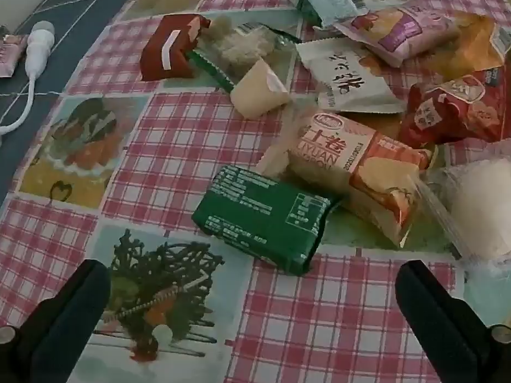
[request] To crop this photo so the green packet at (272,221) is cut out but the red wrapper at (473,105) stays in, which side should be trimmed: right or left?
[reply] Left
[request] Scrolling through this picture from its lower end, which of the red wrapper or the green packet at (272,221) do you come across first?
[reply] The green packet
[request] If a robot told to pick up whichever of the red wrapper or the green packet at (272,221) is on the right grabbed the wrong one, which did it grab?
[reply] The green packet
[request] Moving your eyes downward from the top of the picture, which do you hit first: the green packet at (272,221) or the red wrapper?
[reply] The red wrapper
